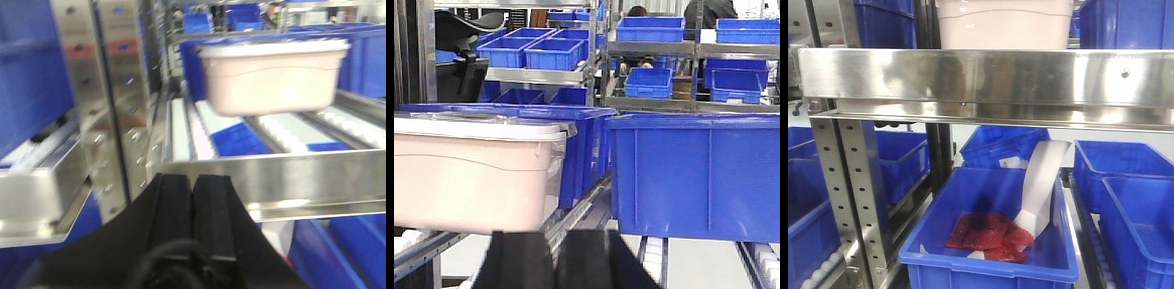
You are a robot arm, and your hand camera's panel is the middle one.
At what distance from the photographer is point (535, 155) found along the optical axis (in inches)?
24.29

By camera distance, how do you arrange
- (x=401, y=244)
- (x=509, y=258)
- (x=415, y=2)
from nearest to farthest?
(x=509, y=258) → (x=401, y=244) → (x=415, y=2)

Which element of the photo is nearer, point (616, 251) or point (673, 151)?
point (616, 251)

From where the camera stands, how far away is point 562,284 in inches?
3.81

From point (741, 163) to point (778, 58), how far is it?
5.965 ft

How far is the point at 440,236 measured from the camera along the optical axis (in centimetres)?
67.6

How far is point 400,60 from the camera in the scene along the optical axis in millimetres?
926

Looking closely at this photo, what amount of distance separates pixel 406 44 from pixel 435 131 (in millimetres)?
397

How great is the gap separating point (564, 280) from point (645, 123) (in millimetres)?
592

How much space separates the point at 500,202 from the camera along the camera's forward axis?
626 mm

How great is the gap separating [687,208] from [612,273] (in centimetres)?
61.5

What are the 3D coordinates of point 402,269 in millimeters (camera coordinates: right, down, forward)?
(-215, 146, 576)

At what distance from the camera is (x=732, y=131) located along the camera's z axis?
667 mm

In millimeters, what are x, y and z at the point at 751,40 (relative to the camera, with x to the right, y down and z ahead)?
(745, -476, 2345)

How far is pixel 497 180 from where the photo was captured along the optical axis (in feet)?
2.036

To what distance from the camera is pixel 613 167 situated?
0.715 m

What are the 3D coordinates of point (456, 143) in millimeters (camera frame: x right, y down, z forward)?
(-163, -1, 619)

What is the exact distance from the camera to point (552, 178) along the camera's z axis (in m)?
0.688

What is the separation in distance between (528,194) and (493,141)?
0.270ft

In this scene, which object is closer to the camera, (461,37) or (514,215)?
(514,215)

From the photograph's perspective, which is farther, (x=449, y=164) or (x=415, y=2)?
(x=415, y=2)

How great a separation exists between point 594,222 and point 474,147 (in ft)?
0.731

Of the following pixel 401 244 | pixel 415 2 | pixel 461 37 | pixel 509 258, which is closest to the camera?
pixel 509 258
